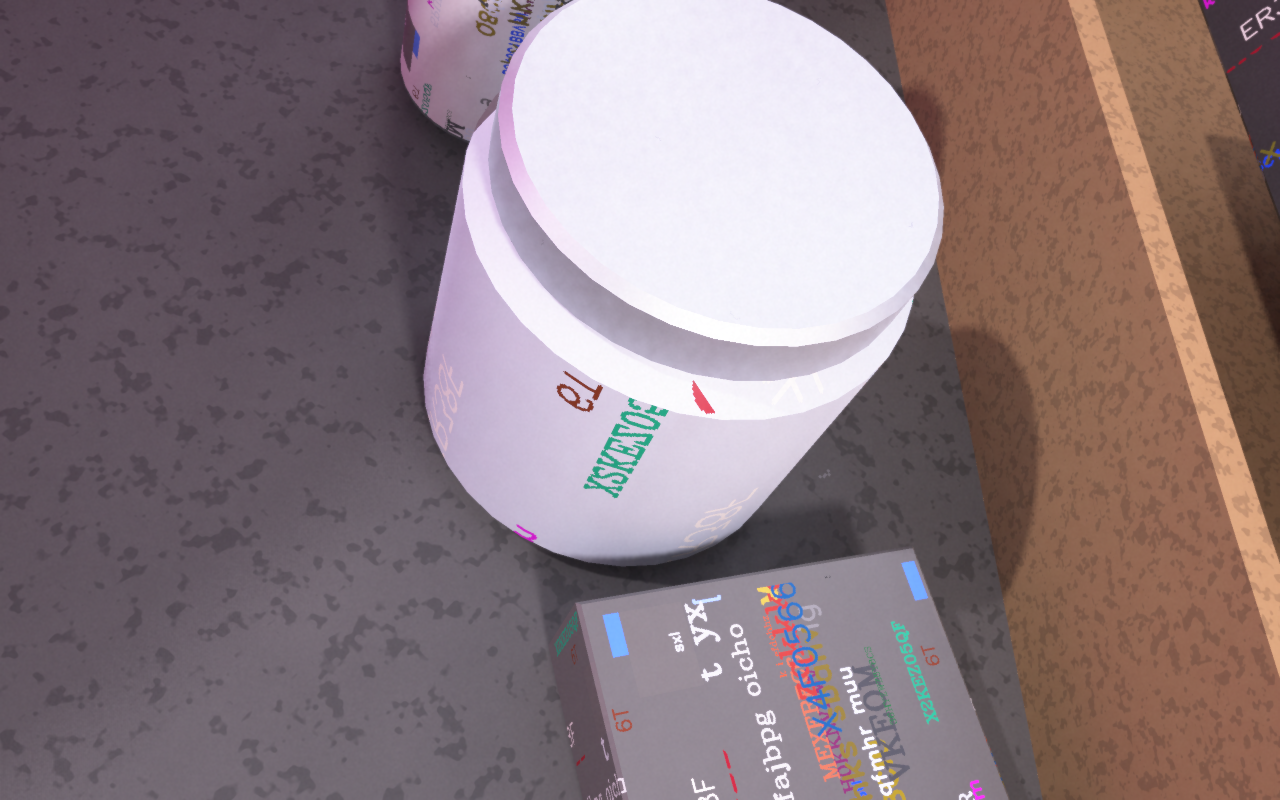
(1) Range to the jar at pixel (670,270) in centimeters?
Solution: 17.7 cm
(2) Tell me how far it is between the spot at pixel (886,491) and the jar at pixel (670,270). Use centimeters.
Solution: 12.7 cm
(3) What is the depth value of the spot at pixel (1101,722) in centimeters?
Solution: 23.7 cm
(4) Can you tell me which is farther away, the spot at pixel (1259,258) or the spot at pixel (885,662)?
Solution: the spot at pixel (1259,258)
(5) distance camera the spot at pixel (272,798)
Use centimeters.
Solution: 21.2 cm
(6) Say which is more distant from the camera: the spot at pixel (937,407) or the spot at pixel (645,575).
Solution: the spot at pixel (937,407)
(7) Can you tell how far the spot at pixel (886,491) is from the camera in centimeters?
Solution: 28.3 cm
